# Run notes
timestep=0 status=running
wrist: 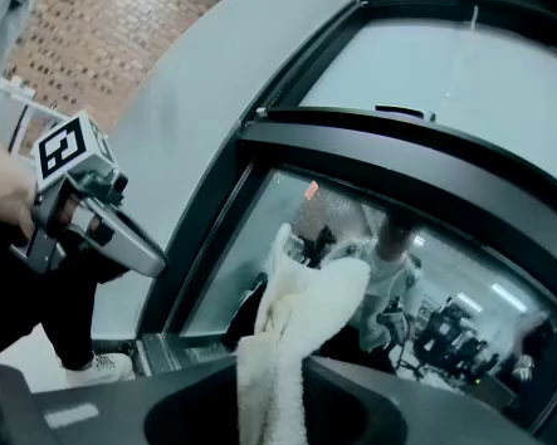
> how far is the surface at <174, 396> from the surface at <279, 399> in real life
0.056m.
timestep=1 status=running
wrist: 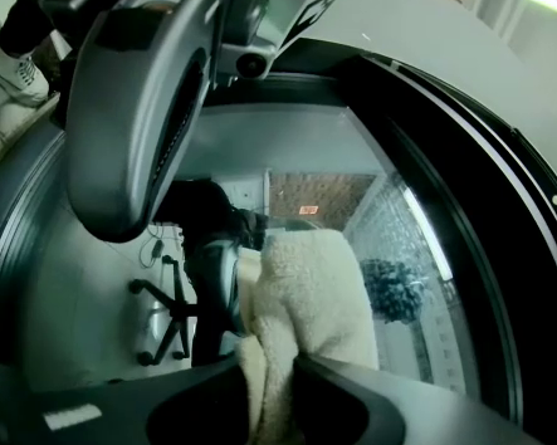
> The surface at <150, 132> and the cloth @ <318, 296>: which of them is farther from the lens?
The cloth @ <318, 296>.
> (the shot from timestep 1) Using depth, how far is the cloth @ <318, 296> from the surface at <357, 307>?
0.026m.
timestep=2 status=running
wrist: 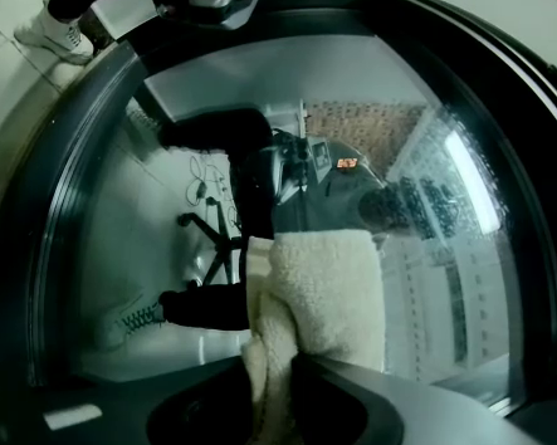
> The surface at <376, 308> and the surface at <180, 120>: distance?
0.831m.
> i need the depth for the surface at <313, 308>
0.093m.
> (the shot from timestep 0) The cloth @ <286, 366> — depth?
0.080m.
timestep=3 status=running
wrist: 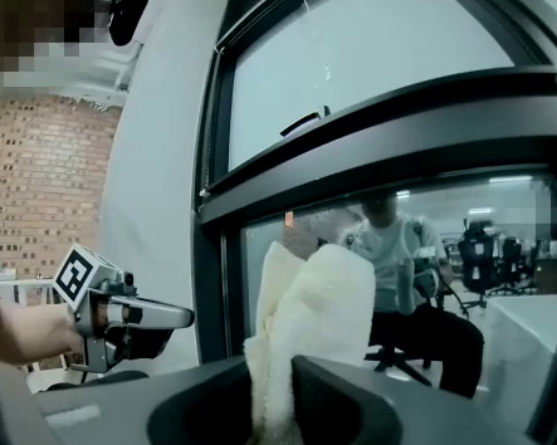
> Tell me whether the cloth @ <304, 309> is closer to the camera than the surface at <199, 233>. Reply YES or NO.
YES.
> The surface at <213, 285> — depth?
0.568m.
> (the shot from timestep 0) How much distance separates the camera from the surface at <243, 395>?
0.069m.
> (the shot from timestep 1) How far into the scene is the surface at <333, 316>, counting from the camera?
0.095m.
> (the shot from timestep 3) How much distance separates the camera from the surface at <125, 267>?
0.456m.
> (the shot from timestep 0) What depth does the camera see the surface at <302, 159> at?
0.475m.
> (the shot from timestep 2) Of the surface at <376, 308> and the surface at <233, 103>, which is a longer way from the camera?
The surface at <233, 103>.
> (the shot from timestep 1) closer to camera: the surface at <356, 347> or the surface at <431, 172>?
The surface at <356, 347>.
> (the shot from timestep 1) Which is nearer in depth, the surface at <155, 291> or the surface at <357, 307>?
The surface at <357, 307>.
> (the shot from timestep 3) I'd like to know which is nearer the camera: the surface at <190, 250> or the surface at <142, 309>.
The surface at <142, 309>.
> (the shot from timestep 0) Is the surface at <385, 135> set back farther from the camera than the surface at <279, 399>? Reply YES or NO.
YES.
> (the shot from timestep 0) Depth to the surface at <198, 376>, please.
0.058m.
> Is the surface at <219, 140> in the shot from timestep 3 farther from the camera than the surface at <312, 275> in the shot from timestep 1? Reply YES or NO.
YES.
